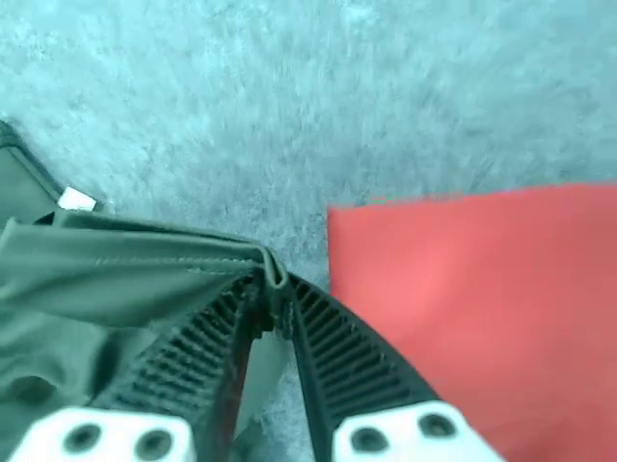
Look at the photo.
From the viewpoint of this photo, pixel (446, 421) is 78 mm away.
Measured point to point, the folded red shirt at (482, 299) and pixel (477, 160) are 76 mm apart.
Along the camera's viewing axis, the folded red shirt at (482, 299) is 209 mm out.
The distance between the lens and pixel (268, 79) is 236 mm.
